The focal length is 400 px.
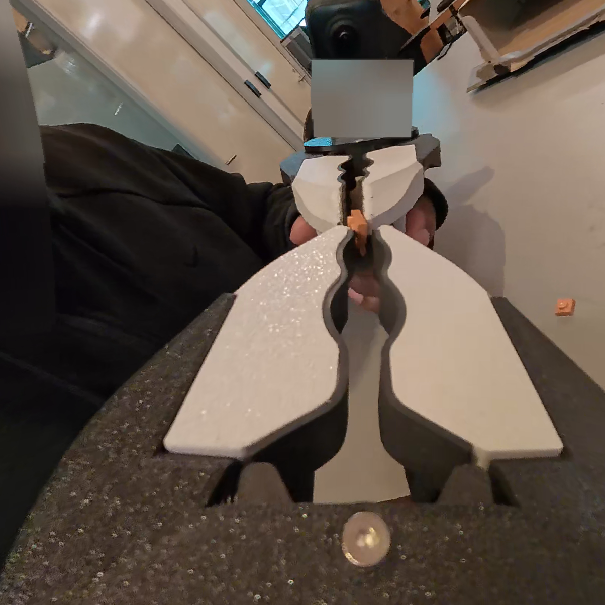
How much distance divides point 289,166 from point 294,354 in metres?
0.161

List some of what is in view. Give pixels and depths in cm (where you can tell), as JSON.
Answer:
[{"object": "cardboard box", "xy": [561, 12]}, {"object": "small orange plate", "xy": [565, 307], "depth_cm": 18.0}]

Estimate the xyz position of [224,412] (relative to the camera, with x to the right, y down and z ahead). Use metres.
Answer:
(-0.012, 0.018, 0.074)

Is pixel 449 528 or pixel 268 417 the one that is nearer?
pixel 449 528

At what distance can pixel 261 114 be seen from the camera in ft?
10.699

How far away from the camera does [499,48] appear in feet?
1.480

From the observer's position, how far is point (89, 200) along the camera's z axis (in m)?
0.337

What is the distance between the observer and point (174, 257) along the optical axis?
0.349 m

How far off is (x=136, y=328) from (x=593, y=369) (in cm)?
27.6

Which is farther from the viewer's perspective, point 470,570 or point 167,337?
point 167,337

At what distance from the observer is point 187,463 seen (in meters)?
0.068

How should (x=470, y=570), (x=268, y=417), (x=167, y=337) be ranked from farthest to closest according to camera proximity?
(x=167, y=337) > (x=268, y=417) > (x=470, y=570)

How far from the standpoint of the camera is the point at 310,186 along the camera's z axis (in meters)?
0.178

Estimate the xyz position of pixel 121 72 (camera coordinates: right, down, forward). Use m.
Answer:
(-1.030, -1.343, 2.404)

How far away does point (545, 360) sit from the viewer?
7.5 centimetres

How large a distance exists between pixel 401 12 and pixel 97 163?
2845 mm

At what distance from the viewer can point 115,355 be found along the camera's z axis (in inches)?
11.27

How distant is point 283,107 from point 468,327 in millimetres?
3686
